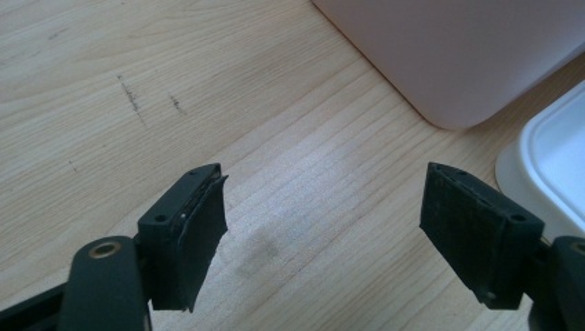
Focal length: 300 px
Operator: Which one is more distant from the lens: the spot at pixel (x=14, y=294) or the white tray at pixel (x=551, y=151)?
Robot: white tray at pixel (x=551, y=151)
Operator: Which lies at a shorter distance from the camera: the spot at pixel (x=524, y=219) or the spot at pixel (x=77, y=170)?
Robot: spot at pixel (x=524, y=219)
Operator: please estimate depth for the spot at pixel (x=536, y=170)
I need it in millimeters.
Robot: 132
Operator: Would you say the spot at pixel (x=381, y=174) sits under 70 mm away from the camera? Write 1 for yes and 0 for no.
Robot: 0
